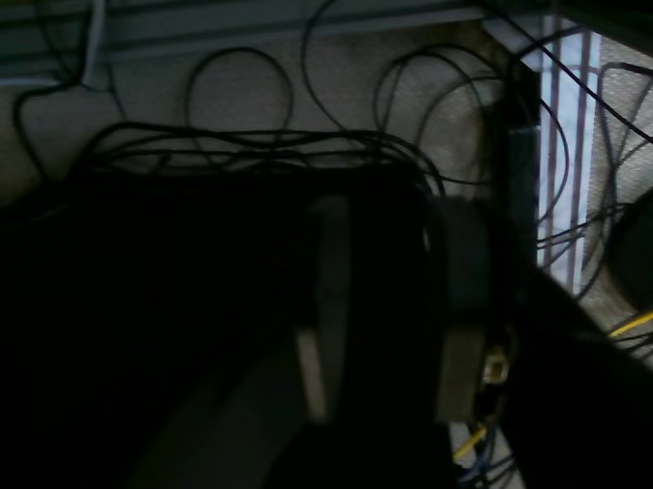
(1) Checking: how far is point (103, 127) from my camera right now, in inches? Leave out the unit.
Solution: 27.8
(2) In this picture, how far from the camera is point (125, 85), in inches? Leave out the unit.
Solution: 26.6
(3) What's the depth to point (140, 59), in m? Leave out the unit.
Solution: 0.609
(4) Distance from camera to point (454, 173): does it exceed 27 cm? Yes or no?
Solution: yes
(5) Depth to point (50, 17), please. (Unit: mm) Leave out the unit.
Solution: 605
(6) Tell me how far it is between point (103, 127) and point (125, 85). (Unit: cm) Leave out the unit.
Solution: 6.5
